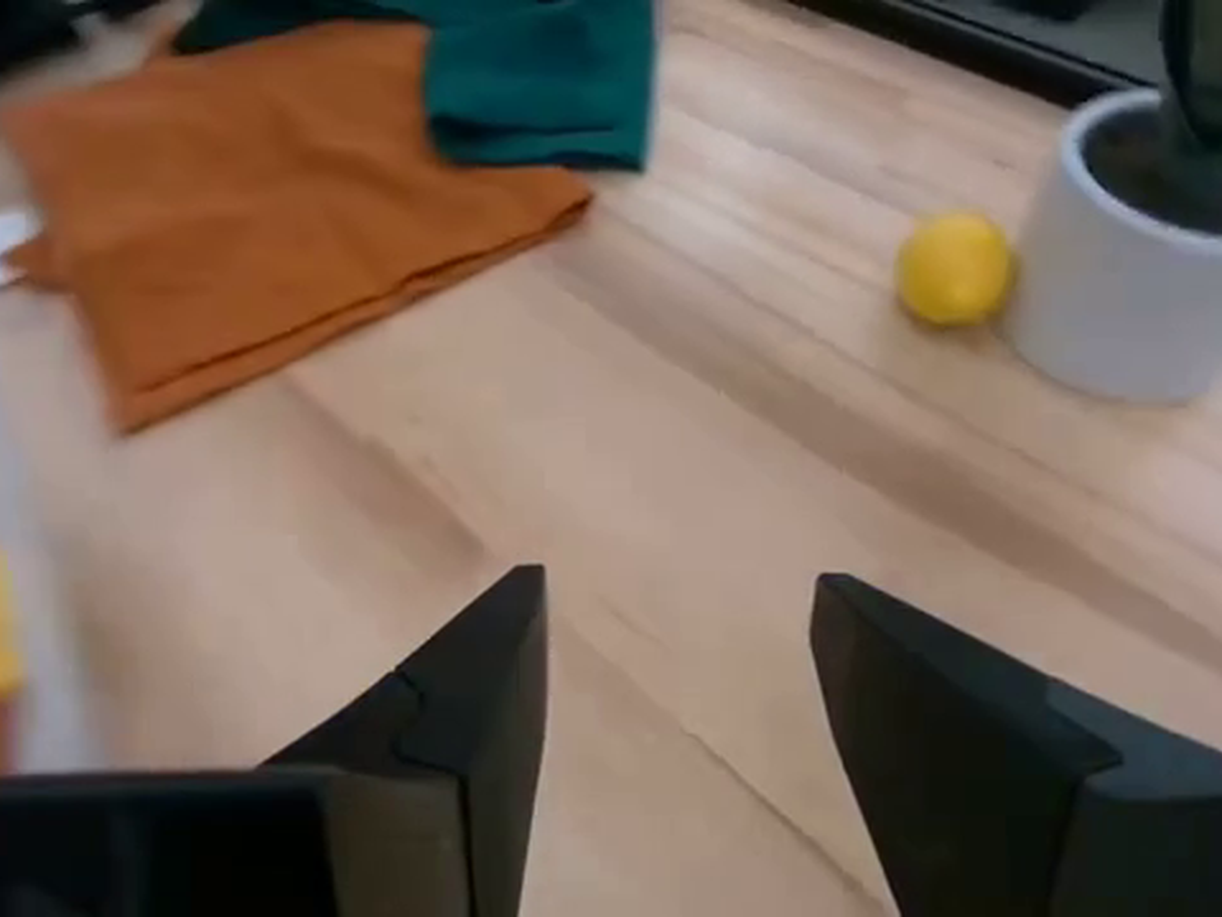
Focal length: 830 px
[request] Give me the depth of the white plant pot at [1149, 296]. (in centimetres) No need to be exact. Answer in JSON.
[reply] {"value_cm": 28}
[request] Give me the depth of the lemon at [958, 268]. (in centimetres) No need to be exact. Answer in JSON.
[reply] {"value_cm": 32}
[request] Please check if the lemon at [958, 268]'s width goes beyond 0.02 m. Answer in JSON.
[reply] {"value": true}
